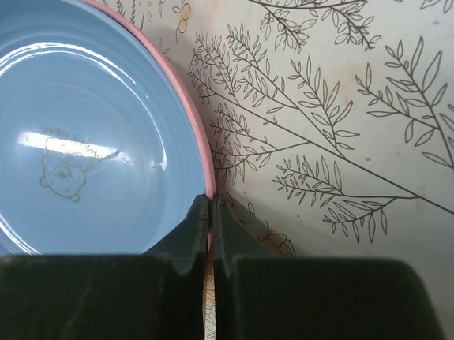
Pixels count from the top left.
how far left or right do the fingers have to go to be in line with the blue plate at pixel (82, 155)
I need it in centimetres. Answer: Maybe 7.7 cm to the left.
If the hand keeps moving straight where it points, how far until the fingertips are level with the blue plate? I need it in centimetres. Answer: 3.9 cm in the pointing direction.
